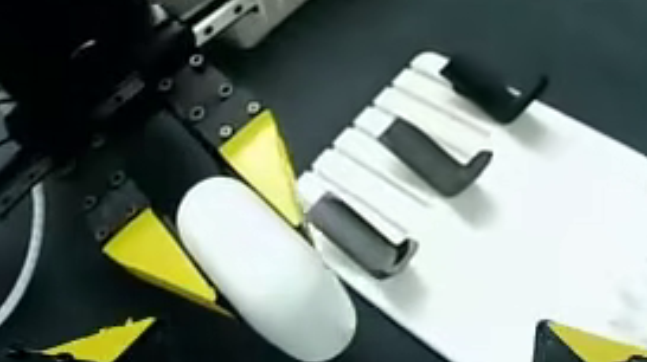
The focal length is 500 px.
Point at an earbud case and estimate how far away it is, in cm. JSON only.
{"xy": [266, 268], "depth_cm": 11.0}
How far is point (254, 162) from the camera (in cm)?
13.9
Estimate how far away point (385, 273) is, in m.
0.249
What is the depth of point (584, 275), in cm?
23.2
